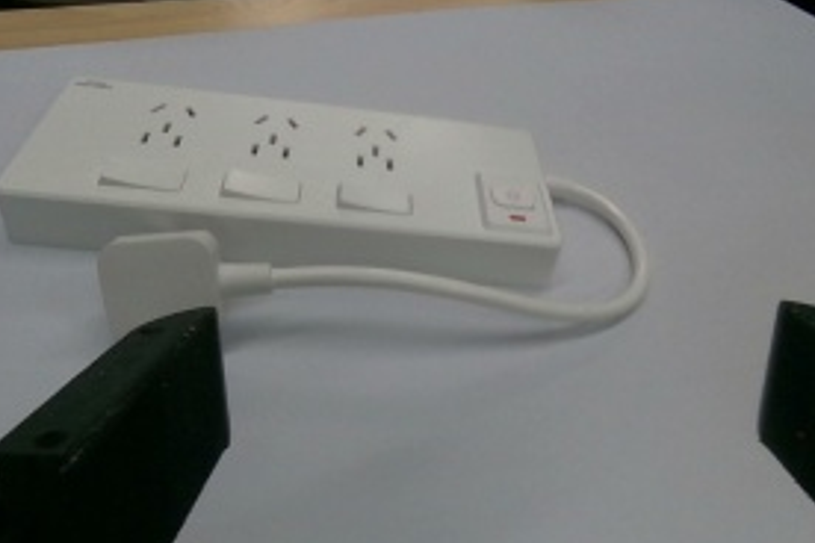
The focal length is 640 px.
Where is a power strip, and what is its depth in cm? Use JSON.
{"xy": [314, 184], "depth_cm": 25.6}
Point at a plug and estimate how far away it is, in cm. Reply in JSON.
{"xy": [166, 275], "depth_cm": 20.5}
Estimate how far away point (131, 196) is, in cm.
23.4
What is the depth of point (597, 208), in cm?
31.0
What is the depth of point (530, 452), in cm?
21.5
